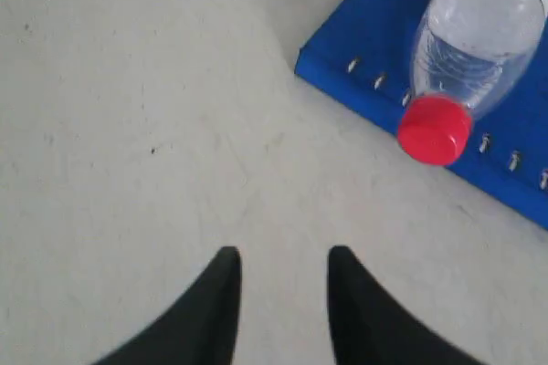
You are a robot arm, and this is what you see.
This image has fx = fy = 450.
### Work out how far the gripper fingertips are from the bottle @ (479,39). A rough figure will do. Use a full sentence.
Right now, the bottle @ (479,39) is 19 cm from the gripper tips.

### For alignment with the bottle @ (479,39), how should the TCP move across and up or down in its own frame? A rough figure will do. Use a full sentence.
To center the bottle @ (479,39) on the tool axis, the gripper moves 11 cm to the right and 5 cm up.

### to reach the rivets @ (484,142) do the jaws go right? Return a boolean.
True

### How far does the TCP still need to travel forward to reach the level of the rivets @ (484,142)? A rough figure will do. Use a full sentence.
For the fingertips to be even with the rivets @ (484,142), the arm must advance 15 cm.

